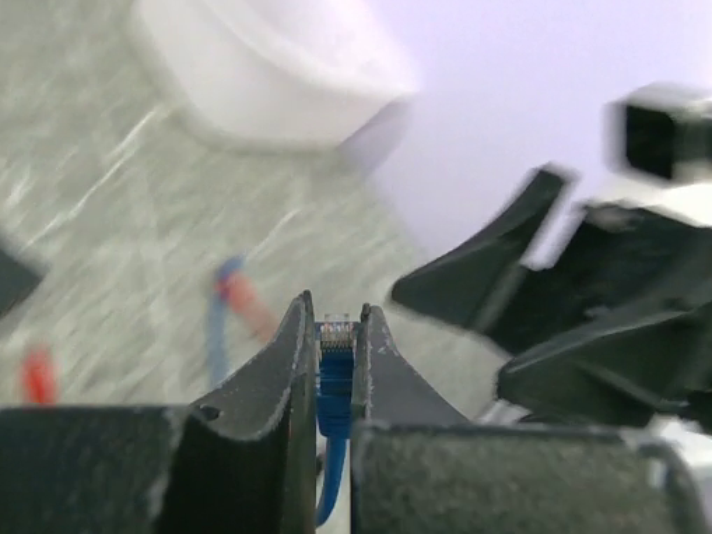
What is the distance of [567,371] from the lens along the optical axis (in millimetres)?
206

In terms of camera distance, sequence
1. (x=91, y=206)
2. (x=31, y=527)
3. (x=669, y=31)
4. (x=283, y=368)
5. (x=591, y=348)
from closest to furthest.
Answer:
(x=31, y=527)
(x=283, y=368)
(x=591, y=348)
(x=91, y=206)
(x=669, y=31)

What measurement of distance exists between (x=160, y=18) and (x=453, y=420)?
2.095ft

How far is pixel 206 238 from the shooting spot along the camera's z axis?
20.78 inches

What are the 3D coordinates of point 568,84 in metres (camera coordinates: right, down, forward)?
(0.272, -0.234, 0.686)

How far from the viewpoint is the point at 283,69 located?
0.54 meters

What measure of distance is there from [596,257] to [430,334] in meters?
0.44

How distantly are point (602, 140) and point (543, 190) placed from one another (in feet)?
1.53

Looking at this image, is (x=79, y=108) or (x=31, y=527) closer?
(x=31, y=527)

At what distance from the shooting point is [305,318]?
12.8cm

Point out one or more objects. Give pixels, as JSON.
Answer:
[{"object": "blue plug", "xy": [337, 361]}]

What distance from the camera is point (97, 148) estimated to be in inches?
19.75

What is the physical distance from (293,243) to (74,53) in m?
0.30

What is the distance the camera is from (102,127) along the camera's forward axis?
1.710 ft

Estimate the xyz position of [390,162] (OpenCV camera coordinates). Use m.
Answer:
(0.054, -0.161, 0.840)

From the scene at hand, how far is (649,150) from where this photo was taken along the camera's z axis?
0.26 meters

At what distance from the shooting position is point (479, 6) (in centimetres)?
72.7

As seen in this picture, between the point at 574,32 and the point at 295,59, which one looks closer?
the point at 295,59
